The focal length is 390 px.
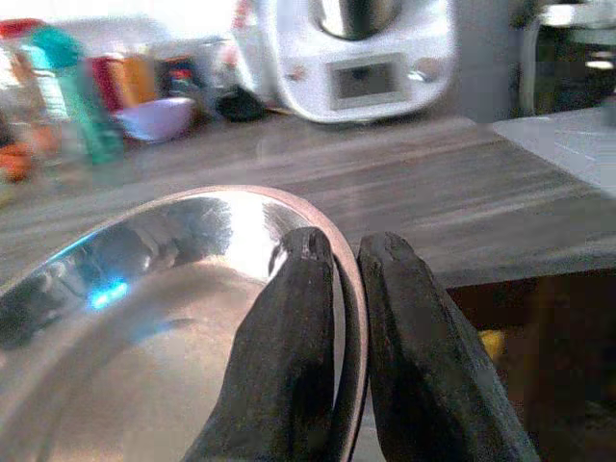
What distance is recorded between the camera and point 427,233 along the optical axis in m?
0.291

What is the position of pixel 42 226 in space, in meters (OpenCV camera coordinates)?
(-0.288, 0.001, 0.420)

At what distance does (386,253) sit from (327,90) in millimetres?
536

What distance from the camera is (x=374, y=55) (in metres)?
0.581

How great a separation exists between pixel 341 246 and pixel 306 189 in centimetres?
30.3

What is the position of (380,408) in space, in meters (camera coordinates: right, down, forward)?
(0.013, 0.032, 0.068)

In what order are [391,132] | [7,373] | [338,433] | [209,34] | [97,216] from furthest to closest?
[209,34] → [391,132] → [97,216] → [7,373] → [338,433]

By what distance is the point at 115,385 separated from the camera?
0.509 feet

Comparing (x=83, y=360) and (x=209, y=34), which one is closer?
(x=83, y=360)

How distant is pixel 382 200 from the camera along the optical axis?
1.161ft

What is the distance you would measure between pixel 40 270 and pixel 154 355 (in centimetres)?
7.3

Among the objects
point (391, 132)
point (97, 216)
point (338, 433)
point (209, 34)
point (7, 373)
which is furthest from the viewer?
point (209, 34)

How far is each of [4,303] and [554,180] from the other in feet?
1.300

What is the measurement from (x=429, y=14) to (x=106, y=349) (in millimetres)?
620

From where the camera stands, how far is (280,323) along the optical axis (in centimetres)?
6.5

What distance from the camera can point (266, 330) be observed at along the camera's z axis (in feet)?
0.214

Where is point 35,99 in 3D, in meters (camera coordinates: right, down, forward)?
(-0.389, -0.180, 0.552)

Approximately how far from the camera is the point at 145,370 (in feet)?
0.508

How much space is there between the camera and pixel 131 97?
75.9 centimetres

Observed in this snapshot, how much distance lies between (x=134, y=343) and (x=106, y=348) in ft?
0.044

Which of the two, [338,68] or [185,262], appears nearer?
[185,262]

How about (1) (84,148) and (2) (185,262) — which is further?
(1) (84,148)

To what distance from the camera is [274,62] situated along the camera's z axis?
605 mm
